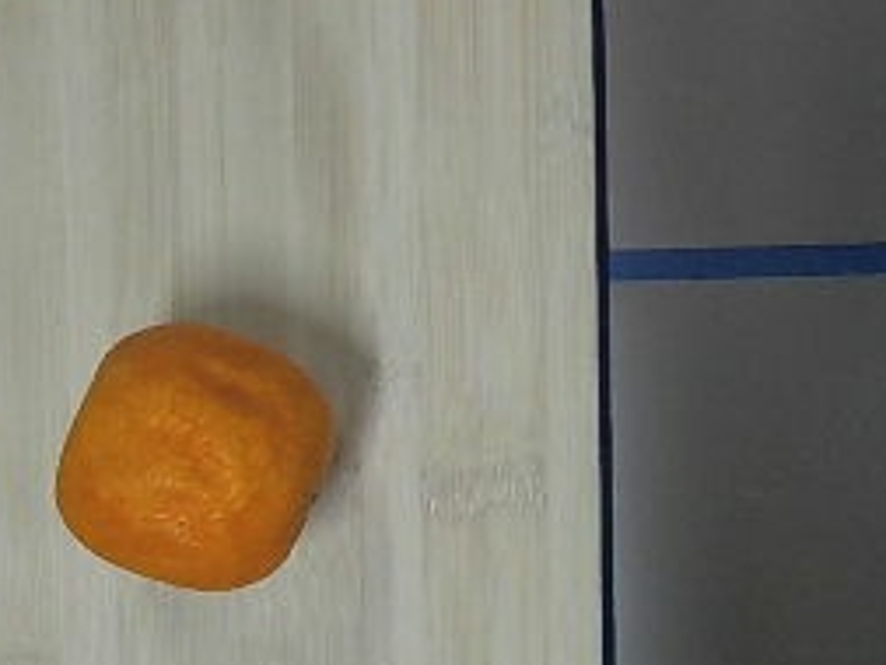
How wide must the gripper open to fit around the orange? No need to be exact. About 67mm.
